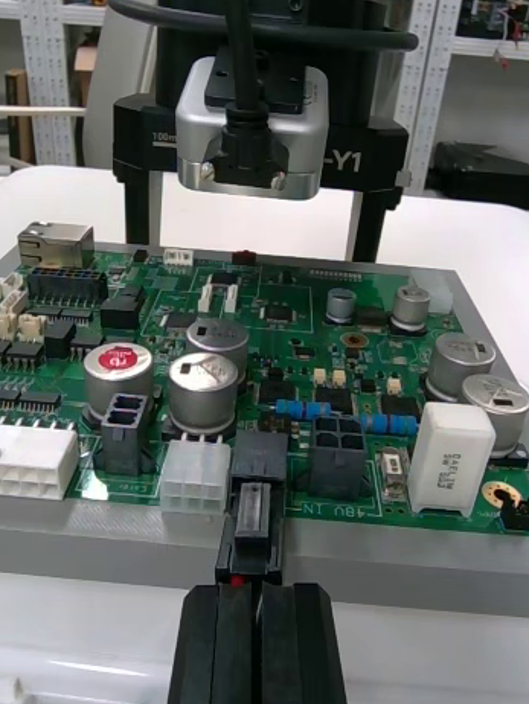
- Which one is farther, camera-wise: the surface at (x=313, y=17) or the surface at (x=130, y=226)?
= surface at (x=130, y=226)
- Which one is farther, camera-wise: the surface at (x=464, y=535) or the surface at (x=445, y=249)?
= surface at (x=445, y=249)
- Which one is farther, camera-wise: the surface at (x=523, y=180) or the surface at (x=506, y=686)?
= surface at (x=523, y=180)
